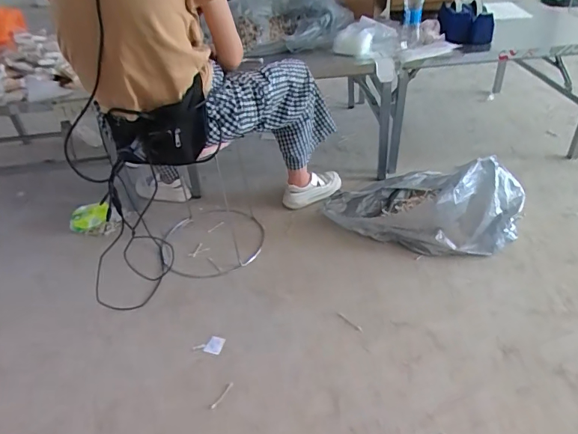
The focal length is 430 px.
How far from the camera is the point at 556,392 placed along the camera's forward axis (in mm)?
957

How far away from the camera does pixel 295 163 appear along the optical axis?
1471 millimetres

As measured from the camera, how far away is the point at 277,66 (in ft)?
3.910

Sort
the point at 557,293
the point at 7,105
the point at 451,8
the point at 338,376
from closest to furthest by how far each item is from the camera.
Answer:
1. the point at 338,376
2. the point at 557,293
3. the point at 7,105
4. the point at 451,8

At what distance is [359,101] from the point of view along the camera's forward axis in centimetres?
218.6

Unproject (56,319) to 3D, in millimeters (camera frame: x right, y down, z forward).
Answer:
(-663, 293, 1216)

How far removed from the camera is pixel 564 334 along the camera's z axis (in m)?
1.080

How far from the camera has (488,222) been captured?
1.287 metres

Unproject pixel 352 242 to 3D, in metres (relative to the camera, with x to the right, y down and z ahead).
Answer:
(0.204, 0.081, 1.374)

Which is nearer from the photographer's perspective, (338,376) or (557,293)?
(338,376)

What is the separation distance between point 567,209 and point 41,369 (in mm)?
1655

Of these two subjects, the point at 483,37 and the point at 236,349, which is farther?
the point at 483,37

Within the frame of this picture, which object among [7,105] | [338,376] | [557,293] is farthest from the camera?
[7,105]

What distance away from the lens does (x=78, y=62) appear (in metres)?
0.959

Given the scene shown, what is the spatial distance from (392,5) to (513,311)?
123.5 centimetres

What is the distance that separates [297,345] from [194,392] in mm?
275

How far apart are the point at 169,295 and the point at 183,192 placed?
1.589 feet

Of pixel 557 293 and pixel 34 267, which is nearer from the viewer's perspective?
pixel 557 293

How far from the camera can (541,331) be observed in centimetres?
109.0

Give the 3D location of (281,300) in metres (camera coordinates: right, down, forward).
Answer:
(-0.020, 0.236, 1.208)

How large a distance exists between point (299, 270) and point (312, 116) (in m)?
0.499

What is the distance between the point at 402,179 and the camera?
57.51 inches

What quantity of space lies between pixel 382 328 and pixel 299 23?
3.619 ft
